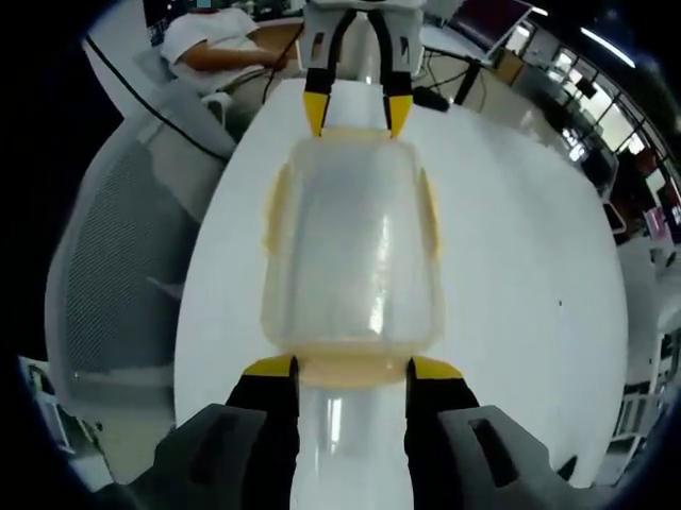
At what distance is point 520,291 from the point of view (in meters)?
0.26

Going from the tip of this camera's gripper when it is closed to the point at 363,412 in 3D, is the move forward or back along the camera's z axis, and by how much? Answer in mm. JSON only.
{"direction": "forward", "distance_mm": 69}

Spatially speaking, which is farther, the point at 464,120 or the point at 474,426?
the point at 464,120

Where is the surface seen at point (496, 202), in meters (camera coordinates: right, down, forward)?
(0.247, -0.095, 0.314)

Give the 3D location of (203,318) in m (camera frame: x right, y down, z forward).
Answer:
(-0.169, 0.069, 0.216)

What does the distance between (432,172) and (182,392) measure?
465 millimetres

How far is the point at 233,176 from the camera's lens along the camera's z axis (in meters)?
0.29

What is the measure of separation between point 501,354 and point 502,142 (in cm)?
46.6

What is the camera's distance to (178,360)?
0.632 feet

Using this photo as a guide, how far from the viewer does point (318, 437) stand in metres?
0.18

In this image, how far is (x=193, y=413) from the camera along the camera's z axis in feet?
0.56

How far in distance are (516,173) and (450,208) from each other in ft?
0.80

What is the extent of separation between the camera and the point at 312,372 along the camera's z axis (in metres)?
0.11

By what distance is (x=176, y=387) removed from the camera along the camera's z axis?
0.18m

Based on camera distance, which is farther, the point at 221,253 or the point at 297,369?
the point at 221,253

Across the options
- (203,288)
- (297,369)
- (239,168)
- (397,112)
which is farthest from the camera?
(239,168)

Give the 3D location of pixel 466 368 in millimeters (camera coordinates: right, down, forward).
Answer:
(139, 131, 220)

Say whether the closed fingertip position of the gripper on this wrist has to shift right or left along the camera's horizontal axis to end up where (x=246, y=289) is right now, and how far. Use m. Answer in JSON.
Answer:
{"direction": "left", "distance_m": 0.127}

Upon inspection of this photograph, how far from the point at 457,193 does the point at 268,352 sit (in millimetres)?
332

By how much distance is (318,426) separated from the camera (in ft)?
0.62

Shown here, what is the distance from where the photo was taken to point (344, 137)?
0.575 ft

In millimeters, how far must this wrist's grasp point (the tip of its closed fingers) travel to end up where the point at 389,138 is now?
172

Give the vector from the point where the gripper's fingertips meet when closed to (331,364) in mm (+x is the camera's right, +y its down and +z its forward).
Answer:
(-21, 2, -17)

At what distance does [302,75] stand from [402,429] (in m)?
0.96

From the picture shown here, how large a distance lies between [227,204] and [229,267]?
3.63 inches

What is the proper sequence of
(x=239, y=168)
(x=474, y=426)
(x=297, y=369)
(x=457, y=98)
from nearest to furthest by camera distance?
(x=474, y=426) → (x=297, y=369) → (x=239, y=168) → (x=457, y=98)

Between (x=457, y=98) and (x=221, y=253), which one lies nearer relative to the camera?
(x=221, y=253)
